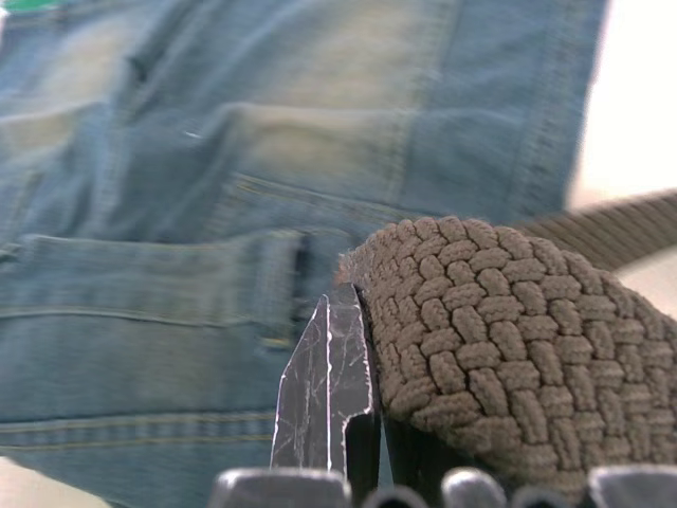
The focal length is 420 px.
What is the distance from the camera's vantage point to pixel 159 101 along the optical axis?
0.905 feet

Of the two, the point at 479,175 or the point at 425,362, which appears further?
the point at 479,175

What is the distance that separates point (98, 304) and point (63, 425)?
0.189ft

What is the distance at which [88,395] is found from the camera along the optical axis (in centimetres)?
18.7

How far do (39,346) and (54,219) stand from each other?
9.5 centimetres

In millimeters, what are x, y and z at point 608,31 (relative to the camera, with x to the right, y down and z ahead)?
(128, -104, 195)

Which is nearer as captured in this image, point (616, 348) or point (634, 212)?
point (616, 348)

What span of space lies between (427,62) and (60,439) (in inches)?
9.96

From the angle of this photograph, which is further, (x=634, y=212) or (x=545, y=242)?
(x=634, y=212)

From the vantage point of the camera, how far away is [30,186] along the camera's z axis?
0.287 metres

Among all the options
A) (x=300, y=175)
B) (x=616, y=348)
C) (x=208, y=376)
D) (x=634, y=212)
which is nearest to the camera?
(x=616, y=348)

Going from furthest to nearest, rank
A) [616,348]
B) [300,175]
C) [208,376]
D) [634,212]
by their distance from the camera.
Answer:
[300,175] → [208,376] → [634,212] → [616,348]

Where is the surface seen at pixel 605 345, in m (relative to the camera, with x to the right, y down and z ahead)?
(0.040, 0.014, 0.061)

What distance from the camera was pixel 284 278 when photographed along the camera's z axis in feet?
0.632

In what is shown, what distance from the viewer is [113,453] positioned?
0.172 m

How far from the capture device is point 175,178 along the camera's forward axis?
0.240m

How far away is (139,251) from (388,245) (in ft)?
0.571

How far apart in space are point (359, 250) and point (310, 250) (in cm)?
9.7

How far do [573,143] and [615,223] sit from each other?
0.214 ft

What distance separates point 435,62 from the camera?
0.218 m

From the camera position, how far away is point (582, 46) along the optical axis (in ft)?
0.638

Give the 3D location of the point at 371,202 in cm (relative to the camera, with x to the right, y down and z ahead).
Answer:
(1.6, -2.3, 19.5)

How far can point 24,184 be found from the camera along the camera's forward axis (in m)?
0.290
